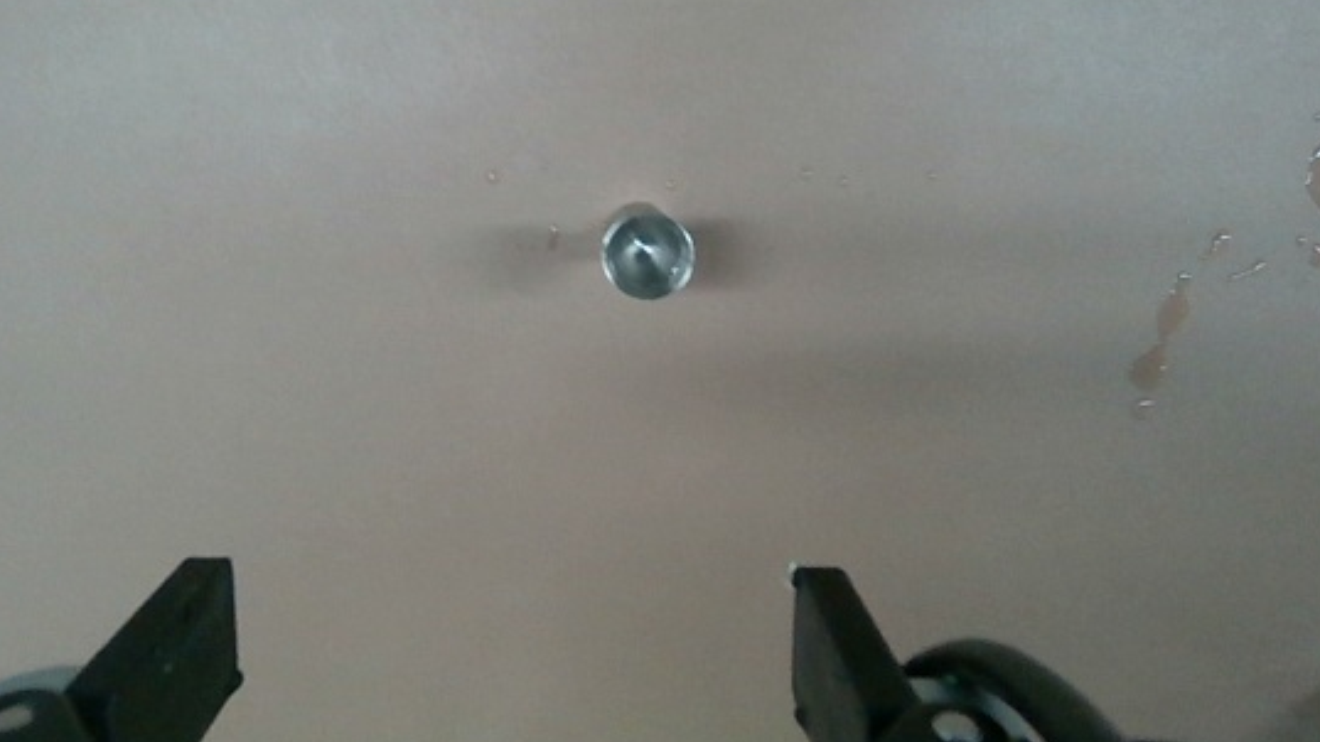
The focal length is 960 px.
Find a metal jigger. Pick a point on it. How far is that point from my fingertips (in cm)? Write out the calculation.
Where the fingertips would meet: pixel (515, 614), depth ≈ 16.4 cm
Metal jigger: pixel (642, 254), depth ≈ 51.0 cm
Ahead = object depth − fingertip depth = 51.0 − 16.4 = 34.6 cm
Right of the fingertips ≈ 4.6 cm
Down from the fingertips ≈ -6.2 cm
Straight-line distance = √(ahead² + right² + down²) = √(34.6² + 4.6² + (-6.2)²) = 35.5 cm
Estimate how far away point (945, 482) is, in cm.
64.2
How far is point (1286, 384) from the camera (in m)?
0.631
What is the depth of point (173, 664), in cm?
13.1
